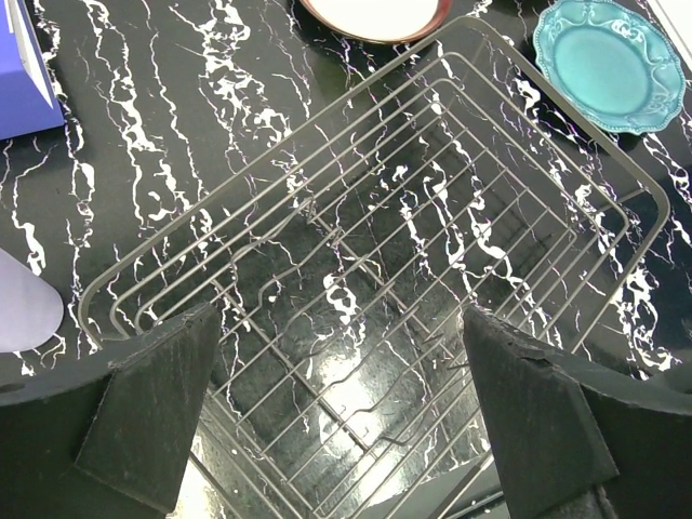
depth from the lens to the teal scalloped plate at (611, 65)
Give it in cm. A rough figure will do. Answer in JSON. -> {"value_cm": 53}
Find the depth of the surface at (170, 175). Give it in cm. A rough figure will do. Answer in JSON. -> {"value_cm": 41}
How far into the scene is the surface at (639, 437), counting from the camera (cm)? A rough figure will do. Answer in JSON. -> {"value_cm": 6}
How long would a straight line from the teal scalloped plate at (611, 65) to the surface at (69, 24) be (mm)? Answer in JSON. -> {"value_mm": 636}
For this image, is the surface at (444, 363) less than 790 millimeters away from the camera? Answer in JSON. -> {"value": true}
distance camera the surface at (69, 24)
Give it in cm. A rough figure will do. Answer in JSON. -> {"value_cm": 43}
